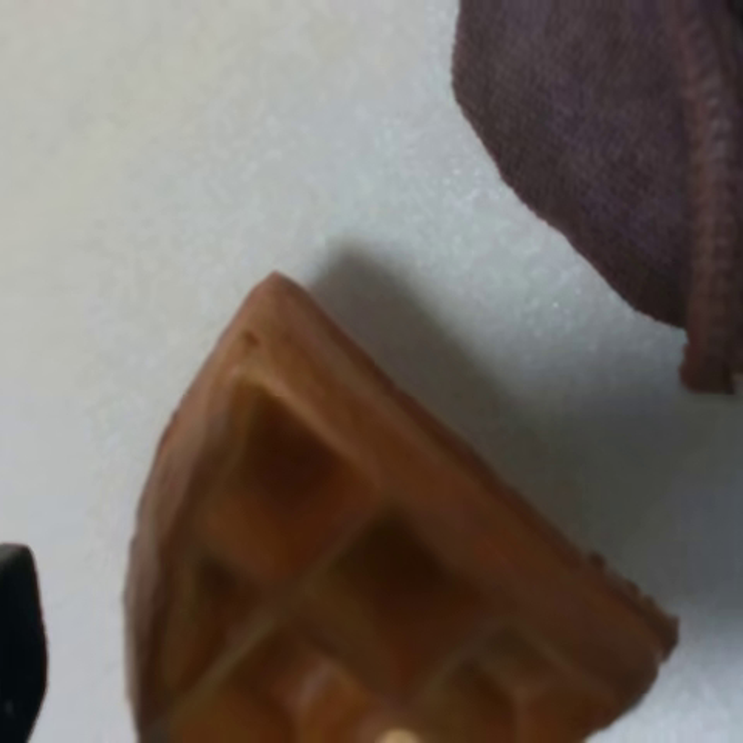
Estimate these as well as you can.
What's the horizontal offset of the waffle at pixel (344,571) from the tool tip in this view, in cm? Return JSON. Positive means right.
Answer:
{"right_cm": -0.8}
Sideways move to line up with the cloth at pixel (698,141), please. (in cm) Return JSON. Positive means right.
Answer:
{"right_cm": 3.2}
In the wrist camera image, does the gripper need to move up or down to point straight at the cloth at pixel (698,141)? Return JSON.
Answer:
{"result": "up"}
